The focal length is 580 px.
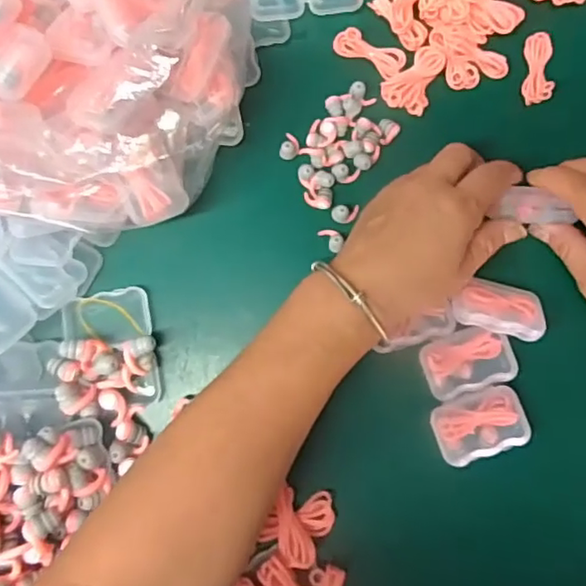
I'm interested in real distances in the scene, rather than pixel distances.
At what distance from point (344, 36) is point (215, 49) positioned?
0.334 feet

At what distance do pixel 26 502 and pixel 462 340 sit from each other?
27.4 centimetres

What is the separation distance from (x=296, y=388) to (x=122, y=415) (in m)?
0.138

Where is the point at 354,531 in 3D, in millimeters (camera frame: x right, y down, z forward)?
(38, 150, 388)

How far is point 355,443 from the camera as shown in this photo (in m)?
0.393

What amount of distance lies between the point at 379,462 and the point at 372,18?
11.94 inches

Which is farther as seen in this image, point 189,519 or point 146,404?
point 146,404

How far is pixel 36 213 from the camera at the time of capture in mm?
330

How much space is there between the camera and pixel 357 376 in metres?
0.393

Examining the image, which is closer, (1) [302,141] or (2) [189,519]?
(2) [189,519]

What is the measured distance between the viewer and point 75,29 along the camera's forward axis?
29.6 cm

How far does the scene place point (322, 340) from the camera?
294 millimetres

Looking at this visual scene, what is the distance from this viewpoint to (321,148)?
0.383m

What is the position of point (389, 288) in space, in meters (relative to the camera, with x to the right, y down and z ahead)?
(0.052, -0.004, 0.317)

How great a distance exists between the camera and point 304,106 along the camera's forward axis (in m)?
0.390

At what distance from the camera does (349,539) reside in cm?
38.7

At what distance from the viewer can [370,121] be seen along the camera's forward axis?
1.263ft

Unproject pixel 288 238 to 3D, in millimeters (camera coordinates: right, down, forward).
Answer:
(-4, -38, 388)

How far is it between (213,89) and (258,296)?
0.137 meters
